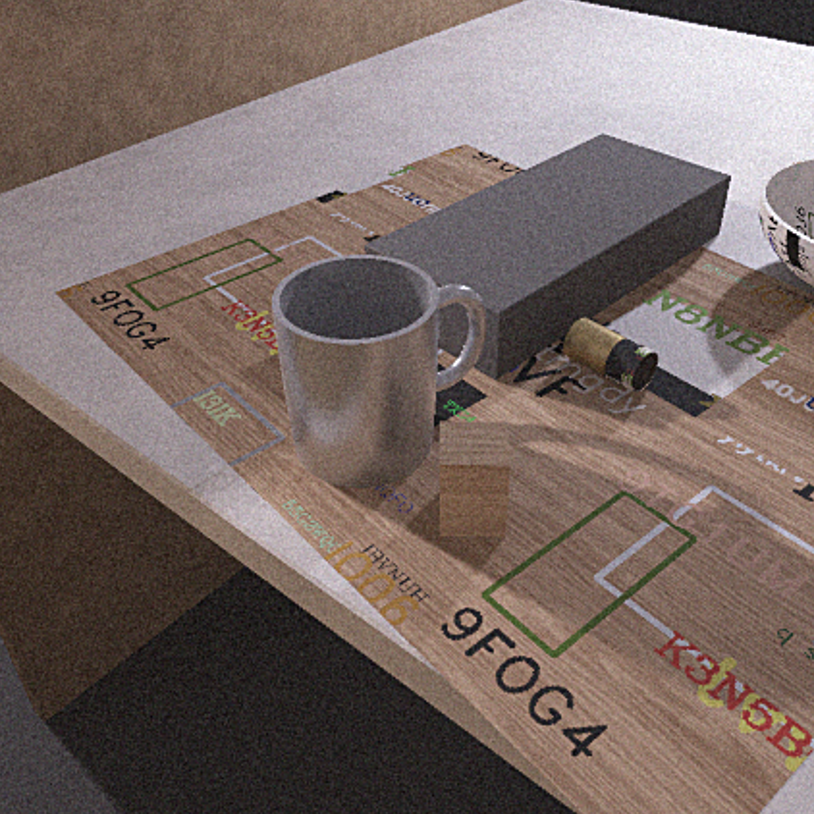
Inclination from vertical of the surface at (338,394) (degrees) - 1°
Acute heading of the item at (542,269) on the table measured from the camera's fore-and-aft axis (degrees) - 47°
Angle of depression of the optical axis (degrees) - 39°
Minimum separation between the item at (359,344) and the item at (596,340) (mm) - 65mm
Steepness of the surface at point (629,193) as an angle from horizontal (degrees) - 0°
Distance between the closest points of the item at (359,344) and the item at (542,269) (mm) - 16mm
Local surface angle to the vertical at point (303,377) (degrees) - 1°
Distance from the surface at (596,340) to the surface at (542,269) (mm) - 55mm
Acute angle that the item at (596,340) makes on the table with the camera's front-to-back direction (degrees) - 42°
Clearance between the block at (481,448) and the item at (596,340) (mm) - 108mm
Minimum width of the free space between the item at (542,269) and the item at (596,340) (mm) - 15mm
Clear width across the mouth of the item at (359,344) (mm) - 74mm
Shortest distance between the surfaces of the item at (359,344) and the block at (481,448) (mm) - 17mm
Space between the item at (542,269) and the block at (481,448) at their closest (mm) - 92mm
